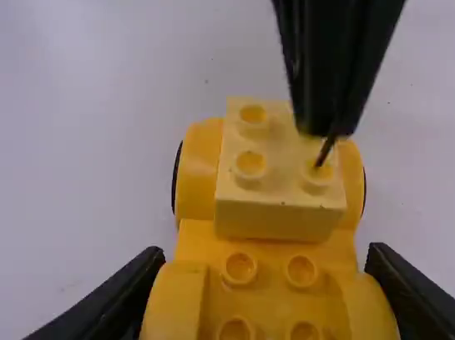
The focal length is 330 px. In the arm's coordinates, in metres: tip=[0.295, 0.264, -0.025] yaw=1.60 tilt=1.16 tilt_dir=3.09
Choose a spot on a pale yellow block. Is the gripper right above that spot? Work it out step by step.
Pale yellow block: pixel (279, 210)
Where the gripper would land: (269, 263)
Gap right in the image ≈ -0.002 m
Gap up in the image ≈ 0.004 m
Image right, in the arm's axes = (cos(yaw), sin(yaw)) = (cos(1.60), sin(1.60)) = (-0.029, 1.000)
Image up, in the arm's axes = (-sin(yaw), cos(yaw)) = (-1.000, -0.029)
Move = gap right · image right + gap up · image up = -0.002 · (-0.029, 1.000) + 0.004 · (-1.000, -0.029) = (-0.004, -0.002) m
Goal = tip + move = (0.295, 0.264) + (-0.004, -0.002) = (0.291, 0.262) m
Distance to move = √((-0.004)² + (-0.002)²) = 0.004 m
Lined up (within 0.02 m)? 0.004 < 0.02, so yes
